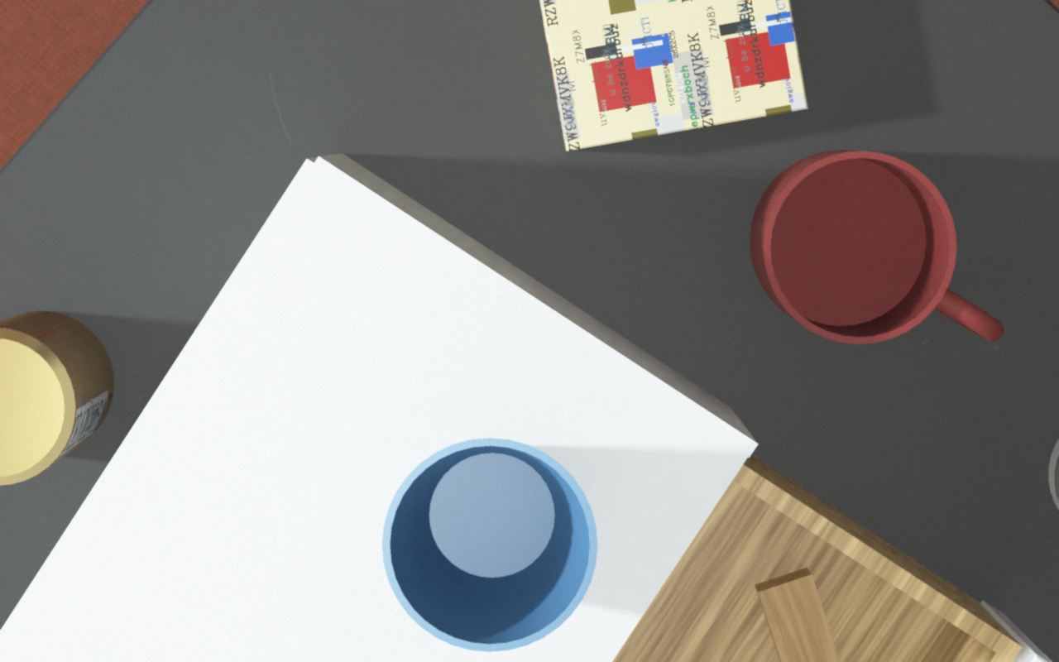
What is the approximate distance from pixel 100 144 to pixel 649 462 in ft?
1.034

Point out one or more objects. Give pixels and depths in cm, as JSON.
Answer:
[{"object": "cup", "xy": [490, 544], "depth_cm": 115.6}]

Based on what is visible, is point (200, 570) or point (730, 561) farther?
point (730, 561)

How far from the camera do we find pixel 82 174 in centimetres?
130.3

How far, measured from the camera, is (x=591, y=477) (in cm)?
115.8

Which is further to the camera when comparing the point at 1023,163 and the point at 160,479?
the point at 1023,163

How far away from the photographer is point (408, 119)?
130.2 cm

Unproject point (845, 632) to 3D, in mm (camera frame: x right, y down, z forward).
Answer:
(145, 138, 1309)

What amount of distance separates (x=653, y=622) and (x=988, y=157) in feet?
0.858

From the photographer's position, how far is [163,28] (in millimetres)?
1299

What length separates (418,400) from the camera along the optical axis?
115.6 centimetres

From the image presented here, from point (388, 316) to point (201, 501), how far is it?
0.107 meters

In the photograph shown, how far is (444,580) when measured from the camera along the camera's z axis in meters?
1.131

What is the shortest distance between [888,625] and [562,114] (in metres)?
0.279

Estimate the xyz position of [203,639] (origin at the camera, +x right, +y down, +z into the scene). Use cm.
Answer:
(-13.2, 12.5, 116.2)

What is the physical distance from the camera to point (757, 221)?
127.8cm

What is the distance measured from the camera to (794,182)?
4.031ft
